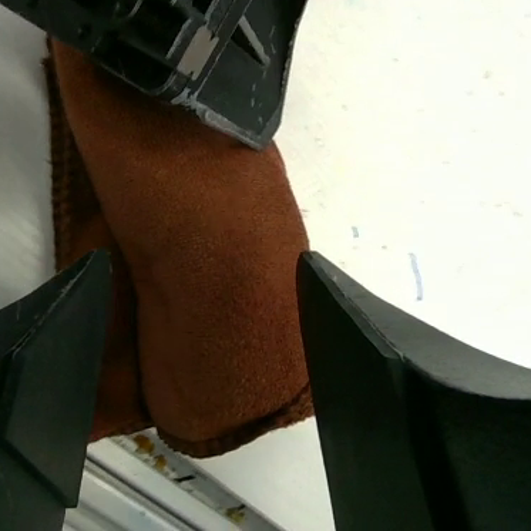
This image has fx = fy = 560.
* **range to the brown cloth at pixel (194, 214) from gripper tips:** 2.5 cm.
